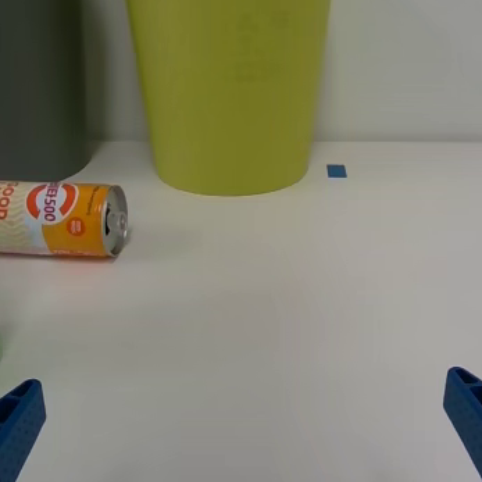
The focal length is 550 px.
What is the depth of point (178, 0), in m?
0.426
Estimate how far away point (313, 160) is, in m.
0.597
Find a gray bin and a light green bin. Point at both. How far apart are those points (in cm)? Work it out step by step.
Gray bin: at (0, 31), depth ≈ 45.1 cm
Light green bin: at (229, 40), depth ≈ 43.8 cm
Offset in the image plane ≈ 19.2 cm
Depth offset = 45.1 - 43.8 = 1.3 cm
Straight-line distance = sqrt(offset in the image plane^2 + depth offset^2) = sqrt(19.2^2 + 1.3^2) = 19.2 cm
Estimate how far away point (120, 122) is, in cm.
66.0
